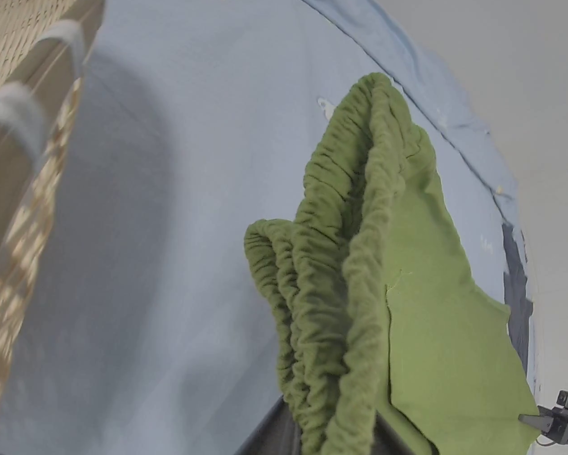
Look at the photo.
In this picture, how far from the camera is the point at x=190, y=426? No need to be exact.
Looks like 8 centimetres.
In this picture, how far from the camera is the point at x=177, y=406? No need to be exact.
Looks like 8 centimetres.
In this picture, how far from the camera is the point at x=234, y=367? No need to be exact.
Looks like 10 centimetres.
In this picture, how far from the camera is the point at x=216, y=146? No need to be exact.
Looks like 14 centimetres.
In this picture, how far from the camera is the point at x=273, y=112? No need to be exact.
Looks like 18 centimetres.
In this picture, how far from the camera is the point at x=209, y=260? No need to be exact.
Looks like 12 centimetres.
